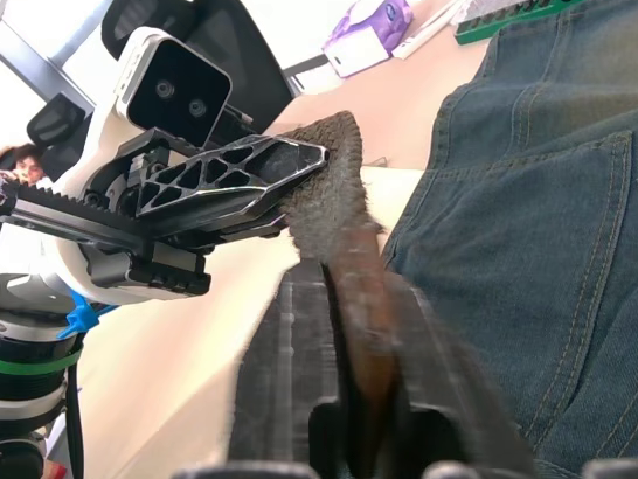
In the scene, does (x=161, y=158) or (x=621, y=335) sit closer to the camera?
(x=161, y=158)

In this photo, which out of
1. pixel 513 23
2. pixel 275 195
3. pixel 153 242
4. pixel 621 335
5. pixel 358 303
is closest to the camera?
pixel 358 303

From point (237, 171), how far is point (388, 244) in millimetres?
254

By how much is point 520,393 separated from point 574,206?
123 mm

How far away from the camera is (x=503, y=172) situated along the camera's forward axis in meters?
0.342

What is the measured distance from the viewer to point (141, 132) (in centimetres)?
19.9

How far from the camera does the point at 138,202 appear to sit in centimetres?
16.4

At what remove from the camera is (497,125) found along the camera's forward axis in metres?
0.386

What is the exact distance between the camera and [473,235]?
0.318 m

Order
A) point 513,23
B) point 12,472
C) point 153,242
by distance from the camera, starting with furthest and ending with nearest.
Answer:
point 513,23 → point 12,472 → point 153,242

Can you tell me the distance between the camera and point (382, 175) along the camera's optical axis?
46.3 centimetres

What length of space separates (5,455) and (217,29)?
896 millimetres

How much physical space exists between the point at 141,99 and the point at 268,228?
0.296 feet

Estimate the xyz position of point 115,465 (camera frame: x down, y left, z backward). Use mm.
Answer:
(202, 183, -408)

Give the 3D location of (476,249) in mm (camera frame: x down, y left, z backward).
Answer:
(7, -106, -309)

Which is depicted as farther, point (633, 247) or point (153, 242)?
point (633, 247)

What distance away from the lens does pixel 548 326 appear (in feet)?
0.791

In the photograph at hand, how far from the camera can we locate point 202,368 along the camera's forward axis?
0.430 metres

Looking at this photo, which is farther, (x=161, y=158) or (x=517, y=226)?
(x=517, y=226)

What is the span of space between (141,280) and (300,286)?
0.343 feet

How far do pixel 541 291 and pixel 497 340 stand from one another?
0.037 meters

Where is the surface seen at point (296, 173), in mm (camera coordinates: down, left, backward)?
(-19, 6, -129)

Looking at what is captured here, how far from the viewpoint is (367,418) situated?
0.219 feet
